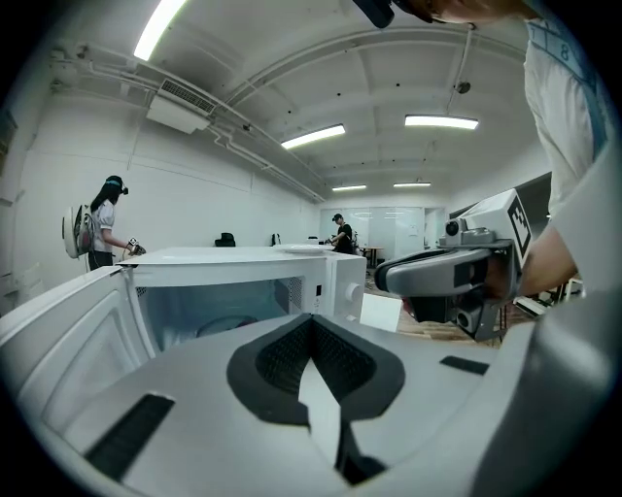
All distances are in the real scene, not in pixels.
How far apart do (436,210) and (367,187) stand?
9.864ft

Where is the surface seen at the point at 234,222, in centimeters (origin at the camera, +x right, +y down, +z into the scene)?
(-175.1, -52.9, 310.5)

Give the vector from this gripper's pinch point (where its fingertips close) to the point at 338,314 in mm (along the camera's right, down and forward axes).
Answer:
(49, 90, 178)

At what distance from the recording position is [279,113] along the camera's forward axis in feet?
7.987

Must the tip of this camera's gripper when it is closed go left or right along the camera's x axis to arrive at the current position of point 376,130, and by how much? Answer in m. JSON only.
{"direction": "right", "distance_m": 1.616}

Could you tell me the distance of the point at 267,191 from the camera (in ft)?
12.989

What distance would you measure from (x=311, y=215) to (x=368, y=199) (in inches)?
100.65

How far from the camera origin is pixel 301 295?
0.295 m

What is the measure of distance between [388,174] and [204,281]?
6.766 m

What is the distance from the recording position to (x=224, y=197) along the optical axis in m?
2.826

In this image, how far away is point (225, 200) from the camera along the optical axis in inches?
112.60

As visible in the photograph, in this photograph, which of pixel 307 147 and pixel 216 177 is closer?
pixel 216 177

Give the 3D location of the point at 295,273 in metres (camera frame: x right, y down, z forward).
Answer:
(-0.029, 0.051, 0.269)

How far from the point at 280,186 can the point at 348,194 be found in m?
3.070

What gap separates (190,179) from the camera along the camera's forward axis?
210.6cm

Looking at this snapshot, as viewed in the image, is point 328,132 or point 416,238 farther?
point 416,238

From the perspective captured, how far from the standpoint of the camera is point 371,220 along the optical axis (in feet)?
18.915

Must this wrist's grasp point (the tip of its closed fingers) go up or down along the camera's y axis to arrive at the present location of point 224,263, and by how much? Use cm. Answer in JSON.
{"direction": "up", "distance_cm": 2.6}

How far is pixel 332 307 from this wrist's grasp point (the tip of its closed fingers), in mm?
189

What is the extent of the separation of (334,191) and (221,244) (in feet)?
17.090

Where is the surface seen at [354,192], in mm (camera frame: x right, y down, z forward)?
(1825, -2287, 5953)

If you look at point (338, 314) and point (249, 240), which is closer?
point (338, 314)

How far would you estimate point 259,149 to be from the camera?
3196 mm

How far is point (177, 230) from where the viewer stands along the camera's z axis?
2.015 m

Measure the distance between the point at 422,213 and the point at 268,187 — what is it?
5.750 m

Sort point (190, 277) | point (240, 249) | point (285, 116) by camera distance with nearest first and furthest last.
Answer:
point (190, 277) < point (240, 249) < point (285, 116)

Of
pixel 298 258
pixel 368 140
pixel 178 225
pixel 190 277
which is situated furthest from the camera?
pixel 368 140
